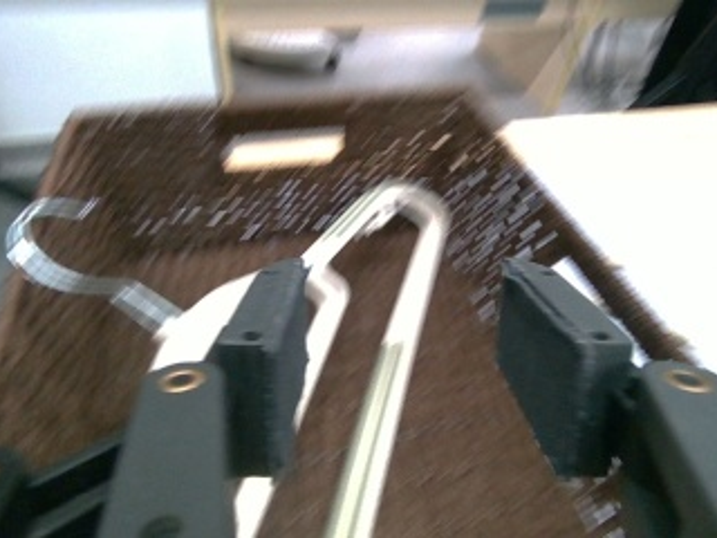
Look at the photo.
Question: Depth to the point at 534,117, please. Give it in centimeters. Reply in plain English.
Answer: About 176.5 cm.

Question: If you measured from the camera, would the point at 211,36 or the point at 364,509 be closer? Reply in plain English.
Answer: Looks like the point at 364,509.

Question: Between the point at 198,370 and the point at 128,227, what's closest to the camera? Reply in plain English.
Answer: The point at 198,370 is closest.

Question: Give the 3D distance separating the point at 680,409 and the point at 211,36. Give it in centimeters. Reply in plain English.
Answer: Straight line: 143.3 cm.

